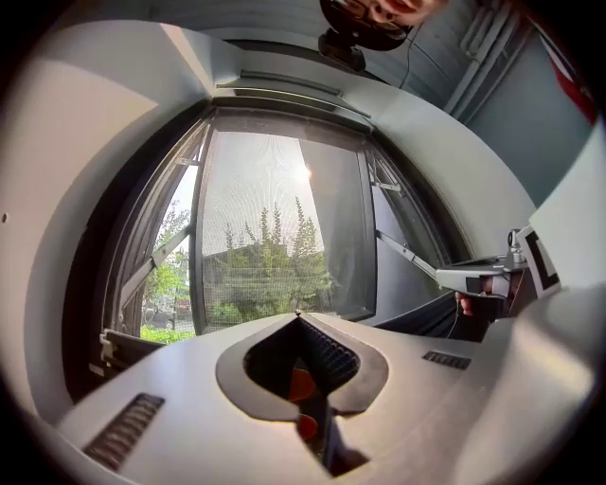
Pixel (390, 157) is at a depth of 462 millimetres.
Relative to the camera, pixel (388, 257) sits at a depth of 527 millimetres.
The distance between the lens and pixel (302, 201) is 532 millimetres.
